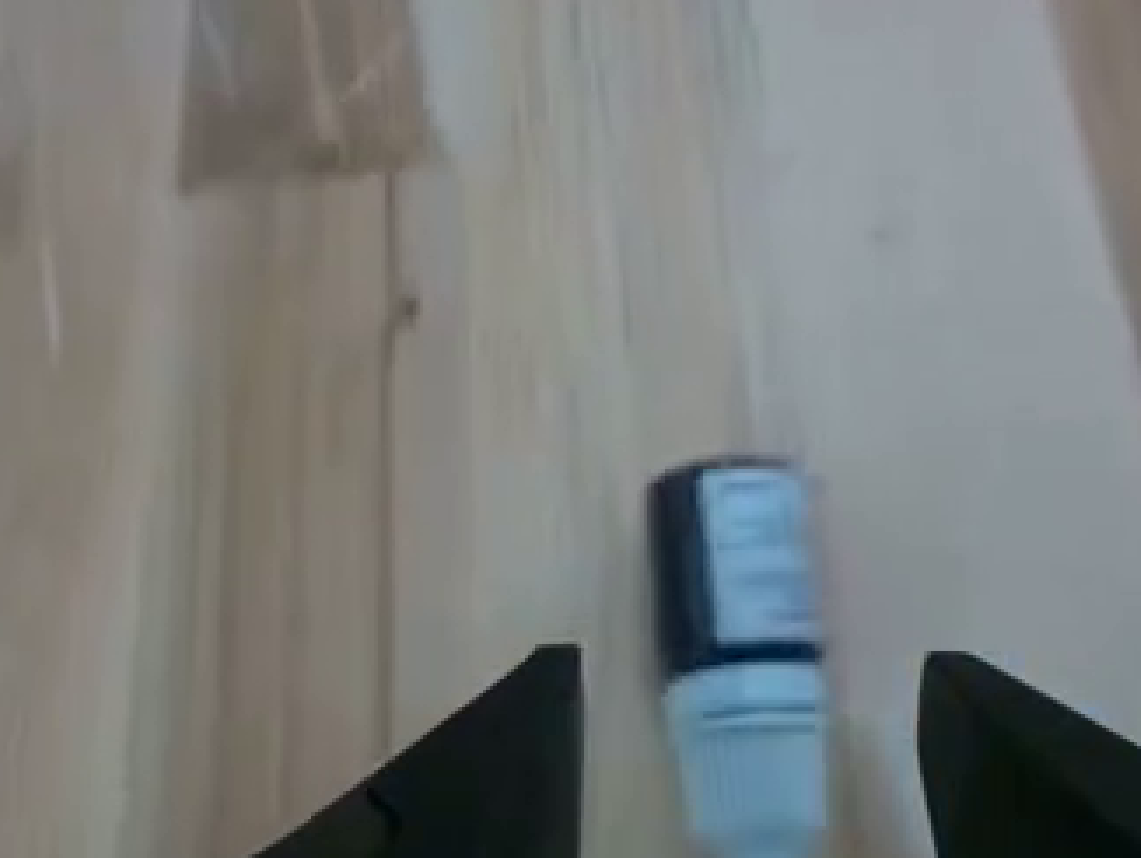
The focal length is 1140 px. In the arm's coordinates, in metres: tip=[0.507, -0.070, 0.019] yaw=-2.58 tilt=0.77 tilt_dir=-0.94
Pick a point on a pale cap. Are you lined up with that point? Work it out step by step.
Pale cap: pixel (750, 758)
Going straight down, the gripper lands at: (757, 725)
Gap right in the image ≈ -0.001 m
Gap up in the image ≈ -0.003 m
Image right, in the arm's axes = (cos(yaw), sin(yaw)) = (cos(-2.58), sin(-2.58)) = (-0.846, -0.533)
Image up, in the arm's axes = (-sin(yaw), cos(yaw)) = (0.533, -0.846)
Move = gap right × image right + gap up × image up = -0.001 × (-0.846, -0.533) + (-0.003) × (0.533, -0.846) = (-0.001, 0.003) m
Target = tip + move = (0.507, -0.070) + (-0.001, 0.003) = (0.506, -0.067) m
Distance to move = √((-0.001)² + 0.003²) = 0.003 m
Lined up (within 0.02 m)? 0.003 < 0.02, so yes
